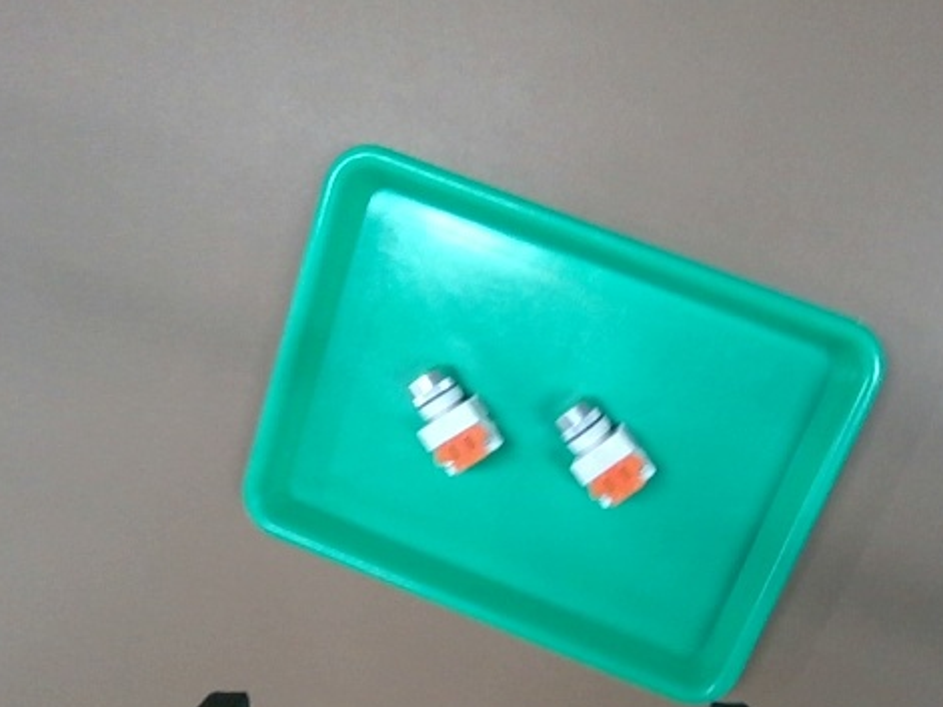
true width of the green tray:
334 mm
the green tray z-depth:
463 mm
